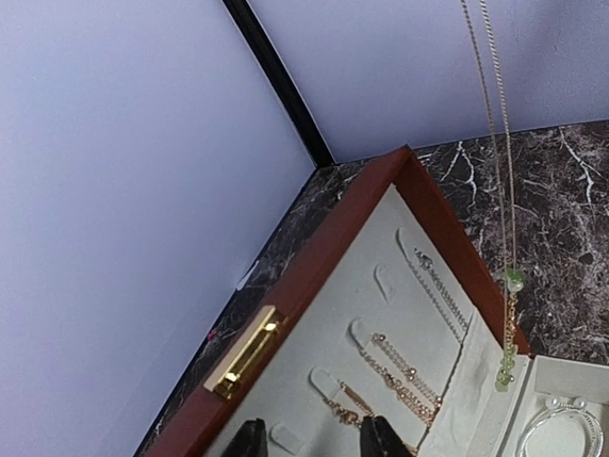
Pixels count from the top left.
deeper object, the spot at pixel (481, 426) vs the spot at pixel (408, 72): spot at pixel (408, 72)
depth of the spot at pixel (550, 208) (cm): 36.6
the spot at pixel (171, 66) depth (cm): 51.5
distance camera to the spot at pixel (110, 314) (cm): 40.6
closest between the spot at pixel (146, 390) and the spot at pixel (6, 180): spot at pixel (6, 180)
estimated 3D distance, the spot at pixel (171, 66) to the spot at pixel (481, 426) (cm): 59.5
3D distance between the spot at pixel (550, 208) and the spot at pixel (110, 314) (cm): 55.3
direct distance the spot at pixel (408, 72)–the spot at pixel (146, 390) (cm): 66.7
